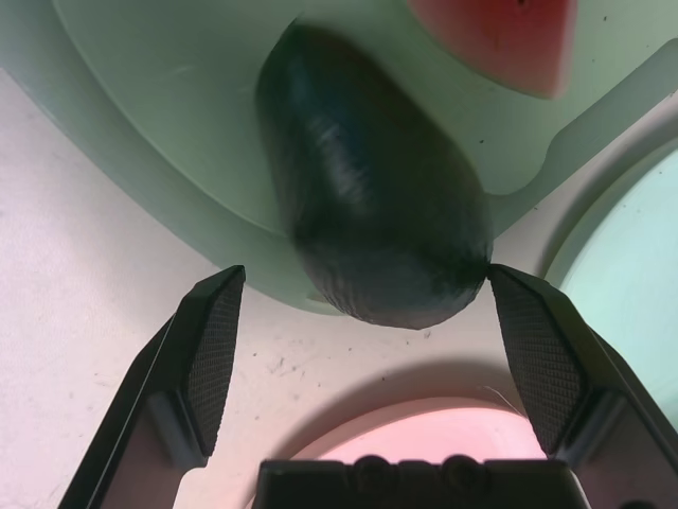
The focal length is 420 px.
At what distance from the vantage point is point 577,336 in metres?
0.085

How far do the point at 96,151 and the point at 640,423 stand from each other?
14.3cm

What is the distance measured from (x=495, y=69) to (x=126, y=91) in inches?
4.59

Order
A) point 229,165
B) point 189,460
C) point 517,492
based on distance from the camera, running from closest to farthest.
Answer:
point 517,492 < point 189,460 < point 229,165

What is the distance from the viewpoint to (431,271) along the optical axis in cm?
10.4

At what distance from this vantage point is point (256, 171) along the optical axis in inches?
5.23

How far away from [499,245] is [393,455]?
0.109 meters

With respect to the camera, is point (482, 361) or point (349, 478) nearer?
point (349, 478)

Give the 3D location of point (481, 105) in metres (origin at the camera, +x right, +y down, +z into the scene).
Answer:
(0.052, -0.052, 0.146)

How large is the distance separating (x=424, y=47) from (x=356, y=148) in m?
0.059

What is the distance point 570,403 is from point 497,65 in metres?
0.111

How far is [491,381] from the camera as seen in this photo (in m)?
0.206

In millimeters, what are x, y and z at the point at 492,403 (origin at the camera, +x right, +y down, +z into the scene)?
(79, 74, 206)

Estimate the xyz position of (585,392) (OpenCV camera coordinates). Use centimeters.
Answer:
(4.6, 2.5, 7.5)

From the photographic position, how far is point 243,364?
0.167 meters

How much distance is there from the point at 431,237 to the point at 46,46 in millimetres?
110

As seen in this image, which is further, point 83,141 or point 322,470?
point 83,141

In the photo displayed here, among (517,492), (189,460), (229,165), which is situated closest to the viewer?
(517,492)

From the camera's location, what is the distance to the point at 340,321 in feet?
0.554

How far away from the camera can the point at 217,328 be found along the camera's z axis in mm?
103

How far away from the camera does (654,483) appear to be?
0.222ft

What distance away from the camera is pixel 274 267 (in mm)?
151

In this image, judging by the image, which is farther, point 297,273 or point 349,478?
point 297,273
